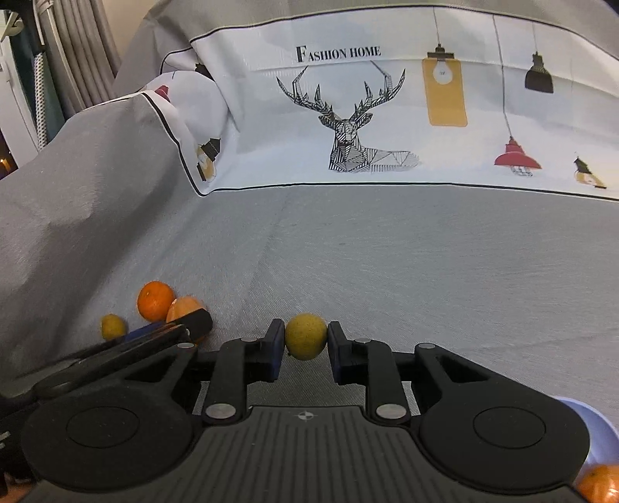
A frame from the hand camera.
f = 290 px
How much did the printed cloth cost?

Can't tell from the photo

Say whether the grey bedsheet near (x=387, y=252) sits closer to the lens than the spot at (x=301, y=155) does. Yes or no?

Yes

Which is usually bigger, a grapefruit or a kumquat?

A grapefruit

Looking at this photo, what's the depth of the point near (x=368, y=116)?

39.0 cm

What's the depth of the yellow lemon near (x=306, y=337) in this frame?

12.7 cm

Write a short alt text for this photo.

A black robot gripper holds its fingers around a small yellowish-green ball-like object in front of a grey and white printed cloth.

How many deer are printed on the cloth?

One deer

